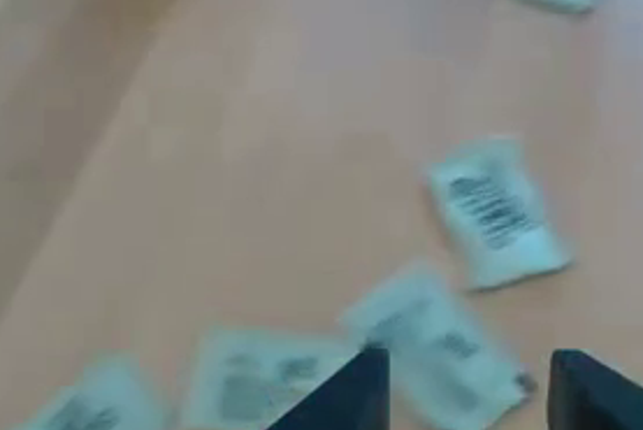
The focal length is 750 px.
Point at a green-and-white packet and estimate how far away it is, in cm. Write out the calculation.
Pixel: (460, 377)
Endpoints: (382, 285), (496, 422)
Span in pixels = √((496 - 382)² + (422 - 285)²) = 178 px
Physical span ≈ 6.1 cm
Depth = focal length · physical span / span in pixels = 750 · 6.1 / 178 = 25.7 cm
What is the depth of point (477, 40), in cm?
31.7
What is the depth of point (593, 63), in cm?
30.6
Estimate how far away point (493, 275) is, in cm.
26.2
